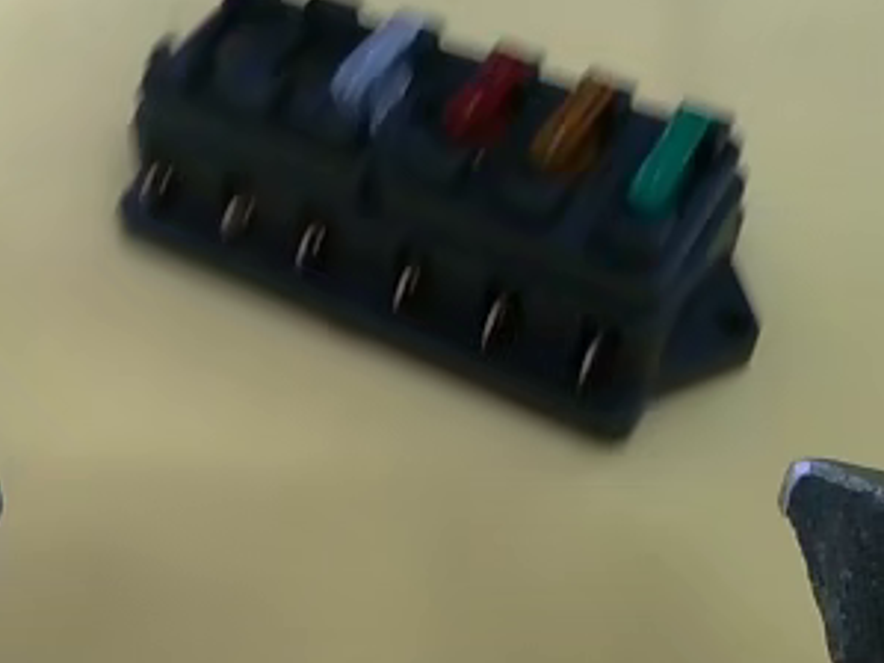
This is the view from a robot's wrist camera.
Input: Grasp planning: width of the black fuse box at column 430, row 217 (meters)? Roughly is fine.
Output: ~0.05 m
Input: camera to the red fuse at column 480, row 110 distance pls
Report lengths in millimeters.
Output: ~180 mm
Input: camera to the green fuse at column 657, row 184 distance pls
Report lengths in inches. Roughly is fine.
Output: ~7 in
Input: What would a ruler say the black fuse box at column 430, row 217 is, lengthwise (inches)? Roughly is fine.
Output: ~4 in
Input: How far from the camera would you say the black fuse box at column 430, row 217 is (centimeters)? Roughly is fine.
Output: ~18 cm
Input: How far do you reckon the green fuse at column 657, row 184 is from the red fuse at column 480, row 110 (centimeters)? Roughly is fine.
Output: ~3 cm
